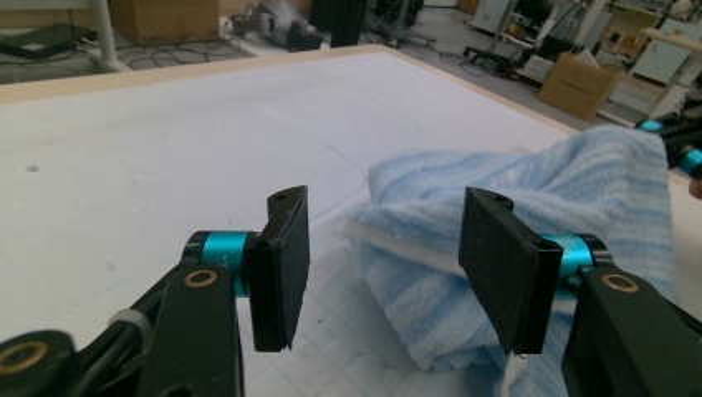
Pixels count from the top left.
Between pixel (103, 126) and the towel at (532, 205), the greater distance from the camera belongs to pixel (103, 126).
Pixel (62, 106) lies at roughly 282 millimetres from the camera.
The straight-line distance between pixel (677, 85) and the towel at (532, 205) is 4086 millimetres.
From where the picture was taken, pixel (221, 164) is about 267 millimetres away.
Out of pixel (310, 189) and pixel (19, 310), the one further from the camera is pixel (310, 189).
Between pixel (111, 235) and pixel (677, 85), the greater distance from the camera belongs to pixel (677, 85).
The actual distance between pixel (103, 126) and pixel (221, 164) is close to 97 millimetres.
